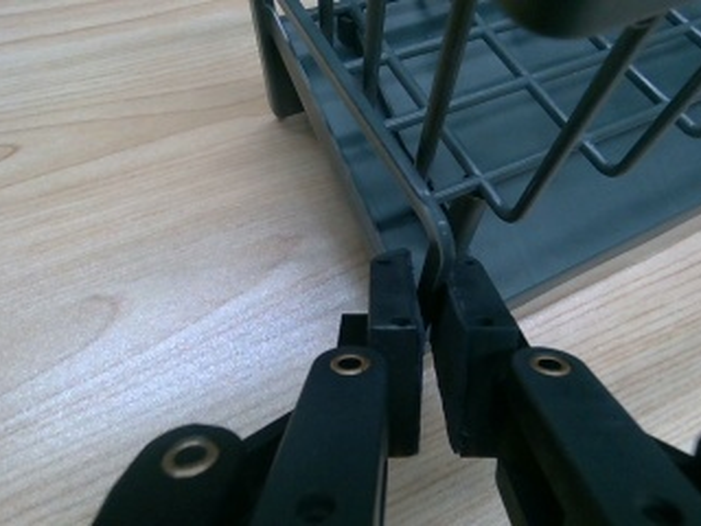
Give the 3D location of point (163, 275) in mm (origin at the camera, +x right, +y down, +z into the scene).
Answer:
(-51, 3, 133)

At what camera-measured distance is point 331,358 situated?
71 mm

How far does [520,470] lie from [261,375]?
0.237ft

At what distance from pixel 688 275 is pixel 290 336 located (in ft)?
0.398

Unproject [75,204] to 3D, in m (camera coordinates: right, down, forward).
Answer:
(-0.080, -0.017, 0.142)

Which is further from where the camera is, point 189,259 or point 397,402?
point 189,259

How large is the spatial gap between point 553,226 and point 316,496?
0.357ft

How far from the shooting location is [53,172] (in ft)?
0.481

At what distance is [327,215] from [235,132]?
0.044 metres

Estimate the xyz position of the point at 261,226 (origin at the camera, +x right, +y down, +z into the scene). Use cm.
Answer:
(-2.6, -1.1, 14.1)

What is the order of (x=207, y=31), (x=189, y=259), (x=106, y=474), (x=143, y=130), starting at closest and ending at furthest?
(x=106, y=474)
(x=189, y=259)
(x=143, y=130)
(x=207, y=31)

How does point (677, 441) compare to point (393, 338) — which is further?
point (677, 441)

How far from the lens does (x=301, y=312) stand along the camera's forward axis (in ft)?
0.425

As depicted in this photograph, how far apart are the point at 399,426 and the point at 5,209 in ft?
0.429

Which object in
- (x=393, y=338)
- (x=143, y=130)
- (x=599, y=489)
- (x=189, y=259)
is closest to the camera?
(x=599, y=489)

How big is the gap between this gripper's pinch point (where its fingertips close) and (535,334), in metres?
0.040

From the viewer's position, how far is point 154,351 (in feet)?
0.403

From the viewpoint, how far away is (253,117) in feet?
0.525

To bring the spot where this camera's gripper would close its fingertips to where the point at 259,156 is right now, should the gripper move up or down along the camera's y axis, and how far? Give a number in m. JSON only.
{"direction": "up", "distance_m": 0.041}

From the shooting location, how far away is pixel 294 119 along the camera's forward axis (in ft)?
0.527

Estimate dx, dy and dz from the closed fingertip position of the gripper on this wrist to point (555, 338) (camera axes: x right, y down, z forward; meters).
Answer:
(0.041, 0.013, 0.016)

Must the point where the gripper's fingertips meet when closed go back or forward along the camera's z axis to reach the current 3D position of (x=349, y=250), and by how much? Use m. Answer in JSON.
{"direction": "forward", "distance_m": 0.025}

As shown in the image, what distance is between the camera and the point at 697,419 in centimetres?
12.0

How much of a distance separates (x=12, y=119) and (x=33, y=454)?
0.105 meters

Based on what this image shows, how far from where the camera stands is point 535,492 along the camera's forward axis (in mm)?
62

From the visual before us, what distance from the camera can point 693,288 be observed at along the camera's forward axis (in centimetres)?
13.8

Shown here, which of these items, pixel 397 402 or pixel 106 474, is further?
pixel 106 474
